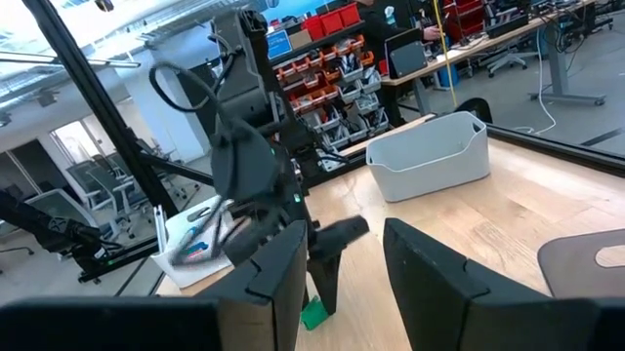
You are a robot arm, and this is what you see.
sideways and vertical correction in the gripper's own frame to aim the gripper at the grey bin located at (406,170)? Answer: Shift 138 millimetres right and 113 millimetres down.
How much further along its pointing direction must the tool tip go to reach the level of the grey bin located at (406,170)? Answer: Looks like 388 millimetres.
